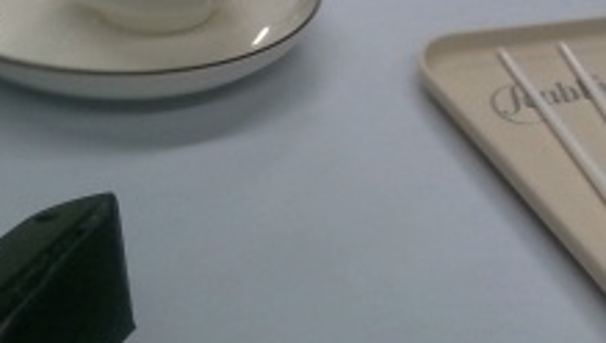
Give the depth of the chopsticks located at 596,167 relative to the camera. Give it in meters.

around 0.254 m

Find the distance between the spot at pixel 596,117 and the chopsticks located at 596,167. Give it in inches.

around 1.7 in

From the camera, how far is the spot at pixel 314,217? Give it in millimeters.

around 223 mm

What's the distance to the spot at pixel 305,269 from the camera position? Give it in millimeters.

around 205 mm

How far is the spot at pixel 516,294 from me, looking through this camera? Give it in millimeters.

around 204 mm

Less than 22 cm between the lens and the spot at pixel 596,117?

no

